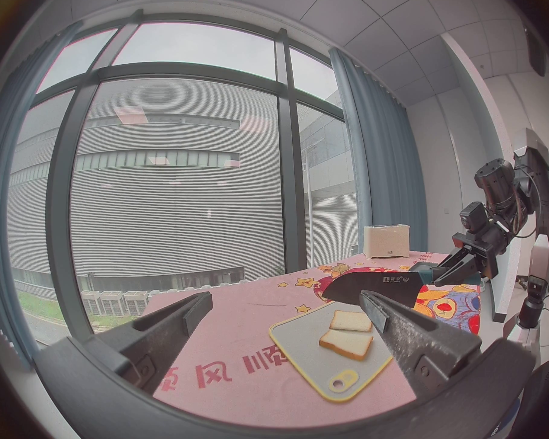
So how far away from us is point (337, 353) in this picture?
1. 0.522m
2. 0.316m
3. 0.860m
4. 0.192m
4. 0.192m
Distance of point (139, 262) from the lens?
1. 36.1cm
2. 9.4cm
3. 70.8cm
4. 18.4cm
3. 70.8cm
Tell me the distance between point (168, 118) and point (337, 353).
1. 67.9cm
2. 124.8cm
2. 124.8cm
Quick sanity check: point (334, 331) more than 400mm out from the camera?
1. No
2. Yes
1. No
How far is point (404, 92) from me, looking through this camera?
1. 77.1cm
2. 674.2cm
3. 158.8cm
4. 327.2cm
3. 158.8cm
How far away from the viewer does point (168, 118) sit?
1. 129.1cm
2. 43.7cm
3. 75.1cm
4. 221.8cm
3. 75.1cm
